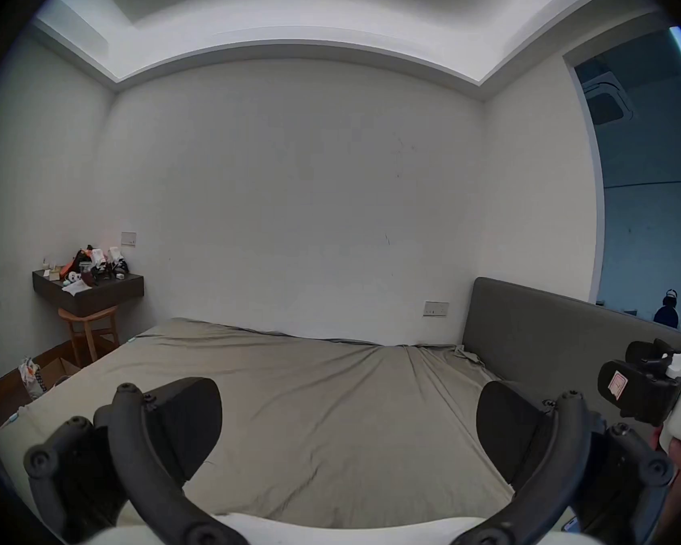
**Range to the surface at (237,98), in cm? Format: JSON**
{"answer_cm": 113.6}

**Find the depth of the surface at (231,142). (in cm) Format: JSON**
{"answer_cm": 118.0}

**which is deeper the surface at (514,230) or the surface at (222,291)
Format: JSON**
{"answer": "surface at (222,291)"}

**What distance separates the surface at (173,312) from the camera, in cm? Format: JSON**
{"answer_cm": 128.4}

